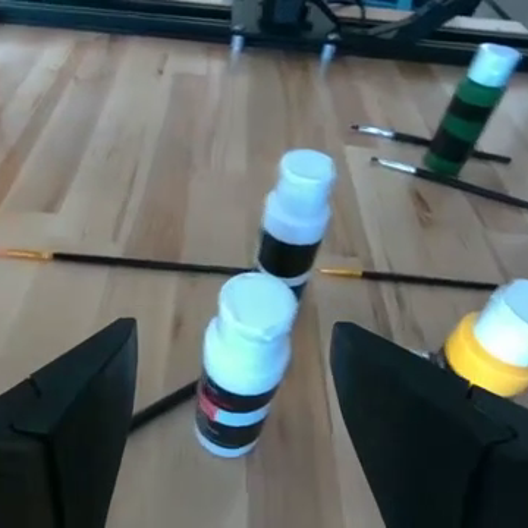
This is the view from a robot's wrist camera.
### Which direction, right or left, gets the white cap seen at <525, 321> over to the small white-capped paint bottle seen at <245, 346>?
Left.

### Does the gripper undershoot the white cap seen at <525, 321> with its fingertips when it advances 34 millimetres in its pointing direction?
Yes.

